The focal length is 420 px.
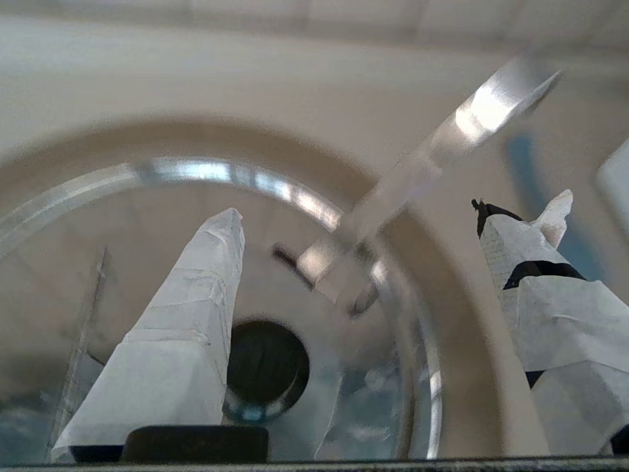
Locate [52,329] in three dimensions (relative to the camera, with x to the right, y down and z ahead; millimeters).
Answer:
(-127, 45, 208)

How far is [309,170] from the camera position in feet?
0.903

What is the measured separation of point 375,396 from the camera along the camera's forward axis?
0.221 m

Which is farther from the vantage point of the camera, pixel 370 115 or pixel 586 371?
pixel 370 115

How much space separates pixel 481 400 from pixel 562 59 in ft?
1.004

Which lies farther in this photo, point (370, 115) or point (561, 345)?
point (370, 115)

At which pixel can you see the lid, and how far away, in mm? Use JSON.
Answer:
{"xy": [39, 294], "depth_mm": 214}

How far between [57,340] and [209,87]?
19.0 centimetres

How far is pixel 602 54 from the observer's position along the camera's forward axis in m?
0.360

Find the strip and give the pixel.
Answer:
[464, 125]

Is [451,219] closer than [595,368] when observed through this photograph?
No

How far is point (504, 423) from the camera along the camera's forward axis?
0.723 ft

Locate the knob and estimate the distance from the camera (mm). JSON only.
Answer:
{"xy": [268, 360], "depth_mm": 201}

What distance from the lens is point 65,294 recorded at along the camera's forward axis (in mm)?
217

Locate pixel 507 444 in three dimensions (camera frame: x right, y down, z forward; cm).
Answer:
(10.2, 11.0, 21.6)

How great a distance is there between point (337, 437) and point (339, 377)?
1.16 inches

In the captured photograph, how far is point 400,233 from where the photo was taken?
26.6 centimetres

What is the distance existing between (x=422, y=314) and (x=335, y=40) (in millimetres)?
212

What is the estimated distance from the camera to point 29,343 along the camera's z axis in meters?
0.203

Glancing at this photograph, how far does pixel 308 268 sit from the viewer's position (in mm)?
243
